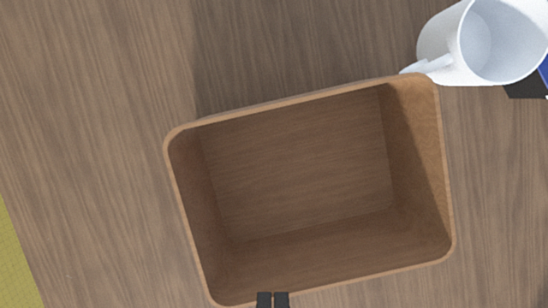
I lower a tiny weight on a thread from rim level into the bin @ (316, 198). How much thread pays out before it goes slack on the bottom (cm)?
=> Approx. 13 centimeters.
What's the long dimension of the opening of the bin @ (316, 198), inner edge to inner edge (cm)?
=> Approx. 22 centimeters.
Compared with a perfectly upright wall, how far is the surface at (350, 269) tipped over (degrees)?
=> Approx. 0°.
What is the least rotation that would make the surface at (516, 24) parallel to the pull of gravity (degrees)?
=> Approx. 1°.
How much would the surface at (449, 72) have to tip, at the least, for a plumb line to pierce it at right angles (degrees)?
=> Approx. 89°.
